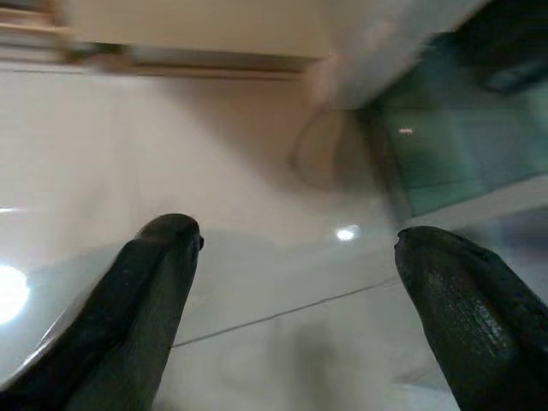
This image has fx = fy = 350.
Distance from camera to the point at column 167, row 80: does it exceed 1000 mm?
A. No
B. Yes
A. No

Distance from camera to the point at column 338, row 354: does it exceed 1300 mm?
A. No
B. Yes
A. No

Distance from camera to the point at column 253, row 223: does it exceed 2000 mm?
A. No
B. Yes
A. No

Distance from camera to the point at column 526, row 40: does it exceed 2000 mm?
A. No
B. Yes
A. No

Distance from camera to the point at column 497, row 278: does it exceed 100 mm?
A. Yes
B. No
B. No

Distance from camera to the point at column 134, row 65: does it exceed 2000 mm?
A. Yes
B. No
B. No

